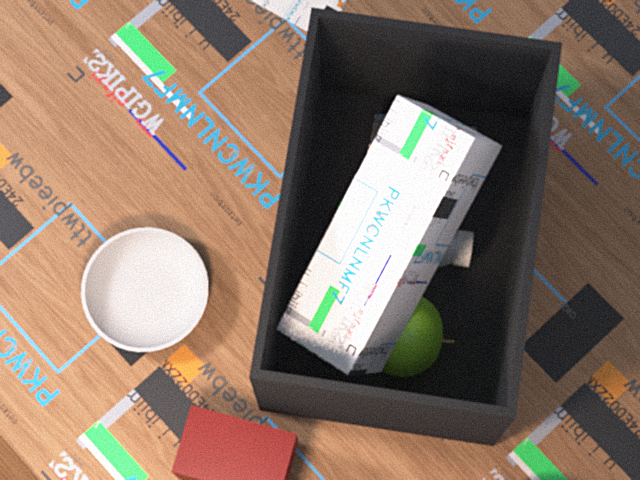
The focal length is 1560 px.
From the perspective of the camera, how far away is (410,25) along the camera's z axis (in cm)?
123.2

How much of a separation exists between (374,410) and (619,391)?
23.6 centimetres

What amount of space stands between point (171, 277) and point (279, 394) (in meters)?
0.186

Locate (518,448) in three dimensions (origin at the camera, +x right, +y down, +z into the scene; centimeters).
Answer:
(16.8, 17.6, 131.7)

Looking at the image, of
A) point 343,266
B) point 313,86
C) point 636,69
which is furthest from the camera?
point 636,69

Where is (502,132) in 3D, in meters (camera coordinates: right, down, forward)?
(0.162, -0.095, 1.385)

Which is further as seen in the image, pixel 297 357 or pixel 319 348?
pixel 297 357

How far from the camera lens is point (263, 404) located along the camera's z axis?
1289mm

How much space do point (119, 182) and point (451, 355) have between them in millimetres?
329

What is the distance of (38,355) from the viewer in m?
1.341

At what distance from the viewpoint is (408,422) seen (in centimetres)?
126.0

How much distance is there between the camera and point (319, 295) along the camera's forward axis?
1.221 meters

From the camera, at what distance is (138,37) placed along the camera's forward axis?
1414 mm

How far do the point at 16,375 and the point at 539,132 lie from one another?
0.489 meters

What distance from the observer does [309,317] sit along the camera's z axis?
1.223m

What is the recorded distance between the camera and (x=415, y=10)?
1.418m

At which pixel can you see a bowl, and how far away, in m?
(144, 289), 1.351 m

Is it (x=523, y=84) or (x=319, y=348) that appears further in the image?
(x=523, y=84)
